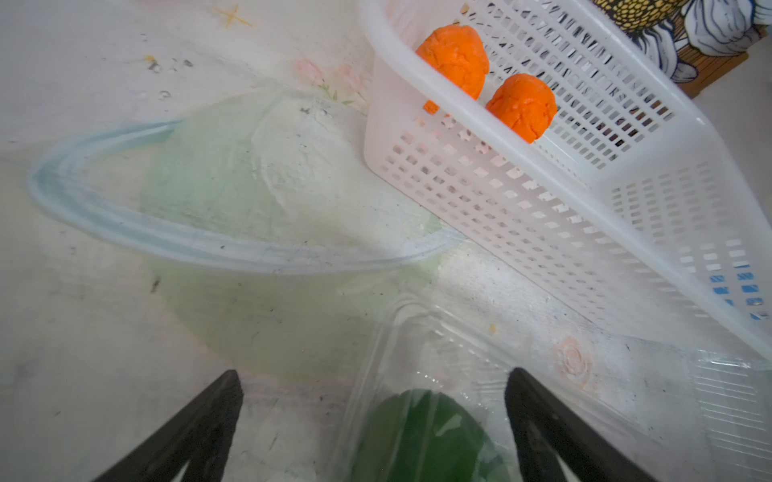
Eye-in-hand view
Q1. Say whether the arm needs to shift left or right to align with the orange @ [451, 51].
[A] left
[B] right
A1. B

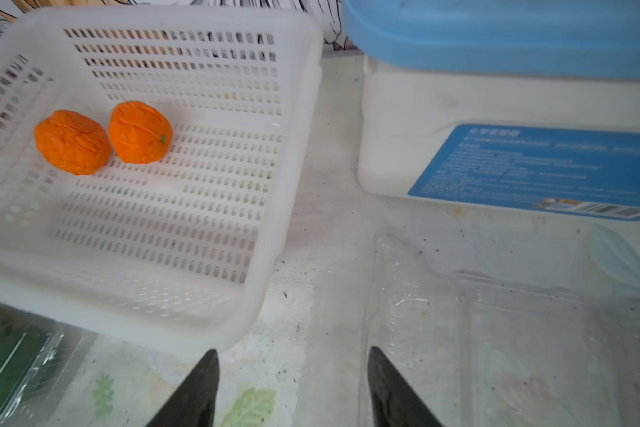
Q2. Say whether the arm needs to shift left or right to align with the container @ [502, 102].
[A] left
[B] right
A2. B

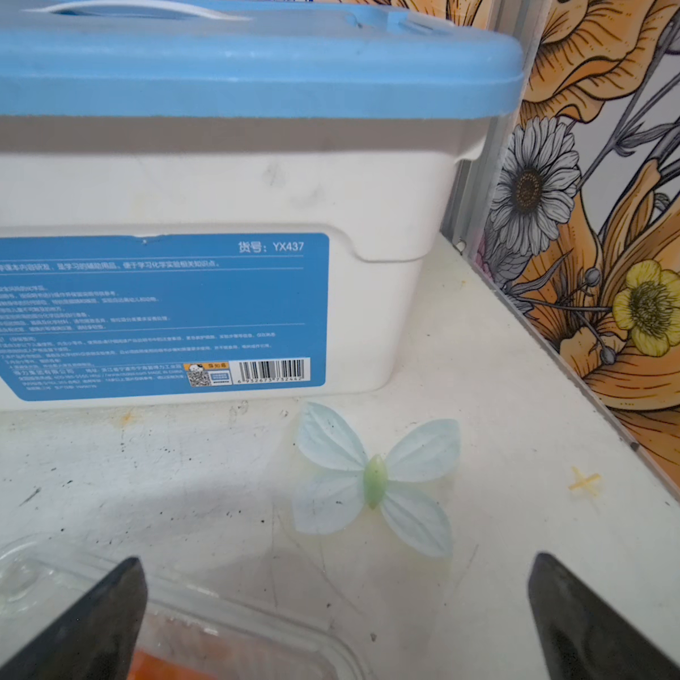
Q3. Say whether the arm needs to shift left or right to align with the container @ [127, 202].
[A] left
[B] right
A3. A

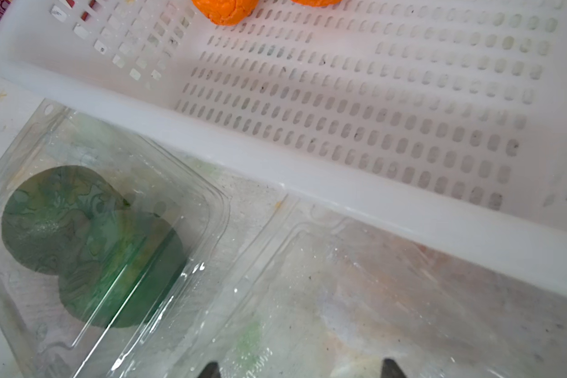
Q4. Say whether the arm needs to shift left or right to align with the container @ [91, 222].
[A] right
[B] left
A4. B

